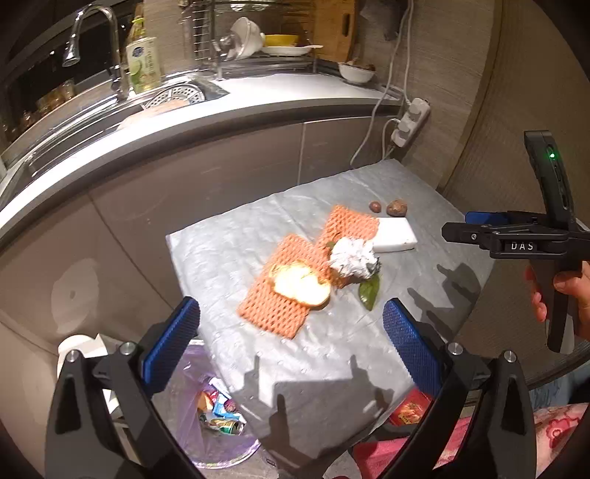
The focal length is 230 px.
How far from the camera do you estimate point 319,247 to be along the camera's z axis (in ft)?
0.997

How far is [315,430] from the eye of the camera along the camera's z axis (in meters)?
0.183

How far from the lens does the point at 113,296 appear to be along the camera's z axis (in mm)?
452

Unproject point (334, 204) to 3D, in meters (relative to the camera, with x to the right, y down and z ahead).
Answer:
(0.082, -0.066, 0.414)

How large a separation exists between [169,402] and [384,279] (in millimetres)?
517

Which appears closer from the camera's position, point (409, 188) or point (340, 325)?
point (340, 325)

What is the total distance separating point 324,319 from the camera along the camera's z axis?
0.901 feet

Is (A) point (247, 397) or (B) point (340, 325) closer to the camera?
(A) point (247, 397)

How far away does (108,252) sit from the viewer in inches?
14.68

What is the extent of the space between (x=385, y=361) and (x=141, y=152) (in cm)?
47.4

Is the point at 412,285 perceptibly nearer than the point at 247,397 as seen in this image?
No

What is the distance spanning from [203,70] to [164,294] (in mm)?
776

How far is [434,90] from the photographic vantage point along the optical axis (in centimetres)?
41.3

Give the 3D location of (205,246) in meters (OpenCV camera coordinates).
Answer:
(-0.133, 0.011, 0.337)

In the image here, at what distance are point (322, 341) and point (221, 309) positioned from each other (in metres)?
0.133

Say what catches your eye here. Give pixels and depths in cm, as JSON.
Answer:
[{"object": "table", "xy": [229, 243], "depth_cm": 34.3}, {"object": "trash bin", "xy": [218, 416], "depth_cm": 43.5}]

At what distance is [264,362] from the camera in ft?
0.772

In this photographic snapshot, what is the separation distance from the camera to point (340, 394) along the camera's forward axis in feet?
0.697
